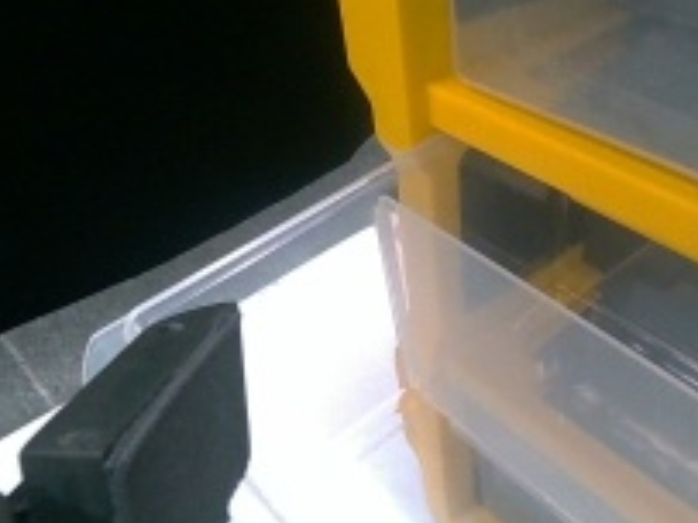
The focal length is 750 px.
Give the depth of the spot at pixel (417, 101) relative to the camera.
roughly 18.3 cm
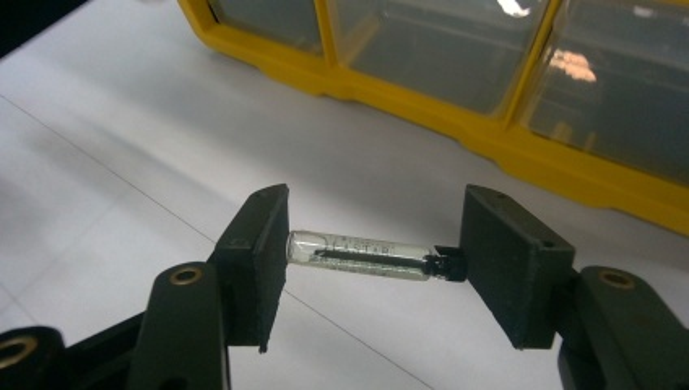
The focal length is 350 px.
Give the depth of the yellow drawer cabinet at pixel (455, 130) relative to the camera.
roughly 21.2 cm
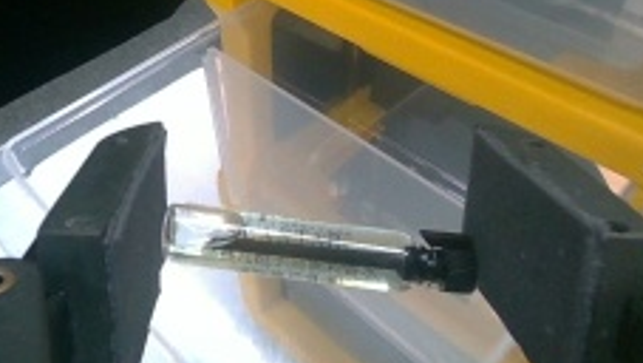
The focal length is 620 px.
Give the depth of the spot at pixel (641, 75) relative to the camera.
roughly 12.5 cm
